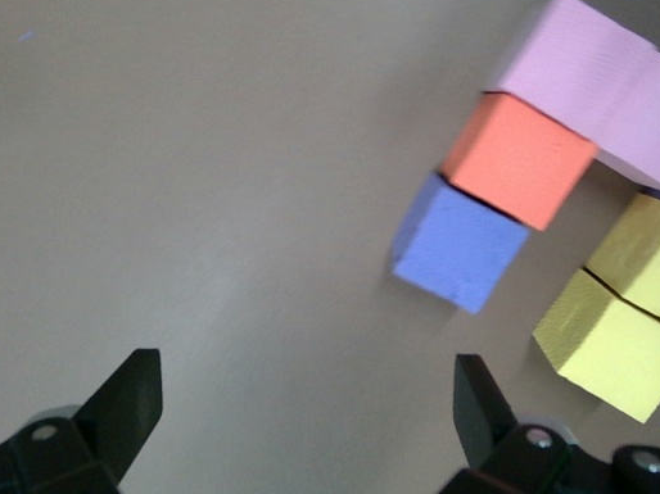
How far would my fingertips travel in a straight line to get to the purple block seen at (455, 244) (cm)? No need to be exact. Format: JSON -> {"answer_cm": 16}
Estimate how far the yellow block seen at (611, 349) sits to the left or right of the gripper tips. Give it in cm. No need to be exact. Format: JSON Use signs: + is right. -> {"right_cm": 18}
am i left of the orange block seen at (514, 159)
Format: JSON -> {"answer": true}
